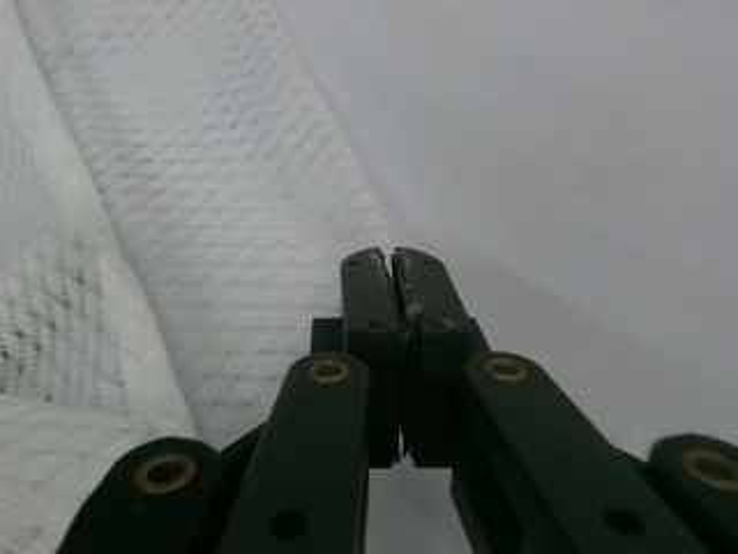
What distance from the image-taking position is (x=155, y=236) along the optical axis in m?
0.129

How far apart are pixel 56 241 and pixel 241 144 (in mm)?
55

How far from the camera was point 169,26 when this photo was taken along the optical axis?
0.545ft

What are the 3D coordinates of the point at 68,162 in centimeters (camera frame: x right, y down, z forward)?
(-8.9, -3.4, 14.6)

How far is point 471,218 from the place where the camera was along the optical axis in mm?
131

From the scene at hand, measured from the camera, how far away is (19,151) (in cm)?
15.3

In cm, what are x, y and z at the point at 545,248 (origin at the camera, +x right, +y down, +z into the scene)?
(4.4, -0.7, 12.5)

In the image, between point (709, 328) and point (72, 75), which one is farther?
point (72, 75)

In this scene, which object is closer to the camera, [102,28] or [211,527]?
[211,527]

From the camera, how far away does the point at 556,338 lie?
11.7 centimetres

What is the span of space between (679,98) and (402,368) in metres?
0.116

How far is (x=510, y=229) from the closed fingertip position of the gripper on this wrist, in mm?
38

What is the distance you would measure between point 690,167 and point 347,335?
10.6cm

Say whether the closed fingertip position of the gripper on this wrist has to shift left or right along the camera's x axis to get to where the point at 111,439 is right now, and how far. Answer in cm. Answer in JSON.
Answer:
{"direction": "left", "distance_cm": 5.7}

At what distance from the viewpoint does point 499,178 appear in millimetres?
134

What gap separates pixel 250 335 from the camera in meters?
0.109

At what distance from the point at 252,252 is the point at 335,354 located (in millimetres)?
56

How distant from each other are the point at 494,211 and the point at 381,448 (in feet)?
0.246

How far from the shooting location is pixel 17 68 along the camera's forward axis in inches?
6.54

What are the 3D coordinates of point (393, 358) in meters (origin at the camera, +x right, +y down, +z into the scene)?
(0.004, 0.013, 0.077)

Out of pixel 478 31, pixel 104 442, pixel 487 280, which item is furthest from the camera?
pixel 478 31

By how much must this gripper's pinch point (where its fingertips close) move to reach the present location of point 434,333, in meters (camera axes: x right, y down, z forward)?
(0.003, 0.002, -0.037)

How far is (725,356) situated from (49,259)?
16.3cm

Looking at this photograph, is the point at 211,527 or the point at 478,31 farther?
the point at 478,31

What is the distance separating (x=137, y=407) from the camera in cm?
10.1

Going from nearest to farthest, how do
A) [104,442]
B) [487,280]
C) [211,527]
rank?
1. [211,527]
2. [104,442]
3. [487,280]

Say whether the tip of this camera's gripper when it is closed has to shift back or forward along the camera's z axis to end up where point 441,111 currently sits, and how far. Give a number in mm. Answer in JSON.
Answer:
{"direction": "forward", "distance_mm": 32}
